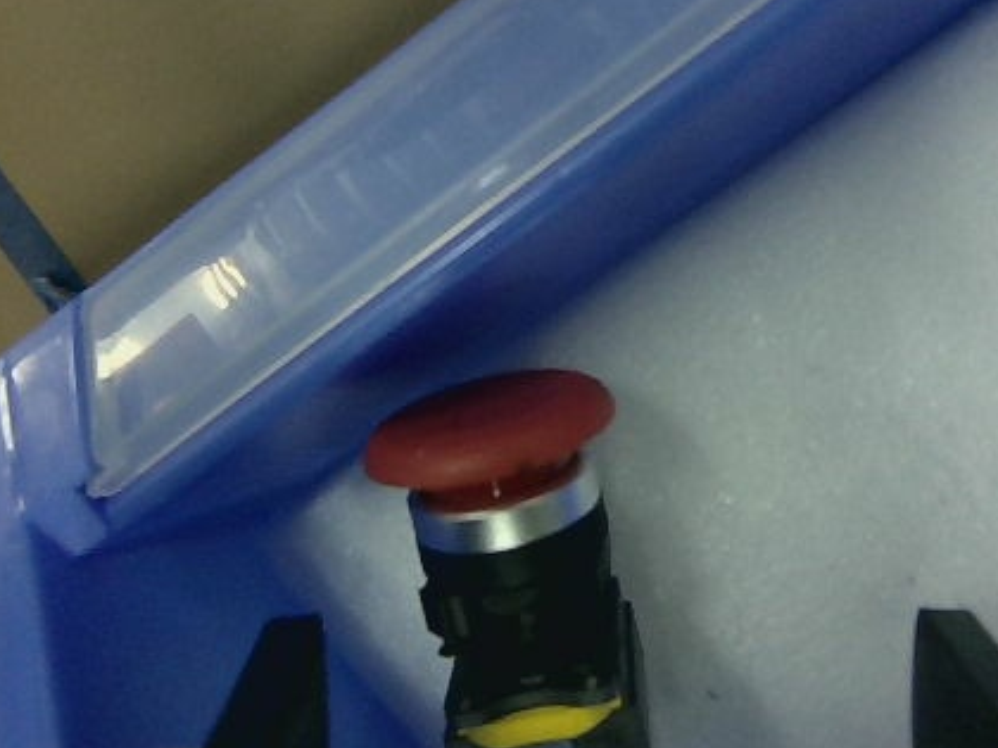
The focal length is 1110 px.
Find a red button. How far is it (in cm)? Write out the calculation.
Location: (497, 438)
Edge pixels: (371, 474), (614, 408)
Apparent span = √((614 − 371)² + (474 − 408)²) = 252 px
Real span ≈ 3.7 cm
Distance from the camera = focal length × real span / apparent span = 1110 × 3.7 / 252 = 16.3 cm
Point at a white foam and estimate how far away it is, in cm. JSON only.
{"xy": [956, 362], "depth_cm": 19.3}
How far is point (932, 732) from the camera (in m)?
0.14
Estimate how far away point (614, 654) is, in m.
0.16
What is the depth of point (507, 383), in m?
0.17
